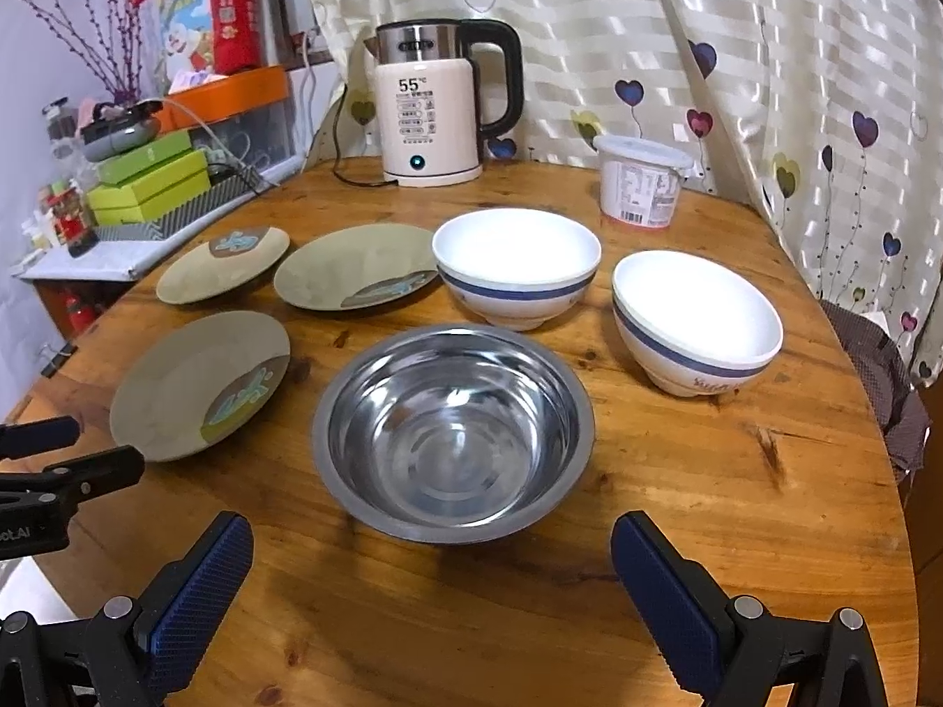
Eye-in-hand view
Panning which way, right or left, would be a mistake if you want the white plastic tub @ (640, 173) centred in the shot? left
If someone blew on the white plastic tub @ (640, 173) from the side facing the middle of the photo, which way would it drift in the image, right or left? right
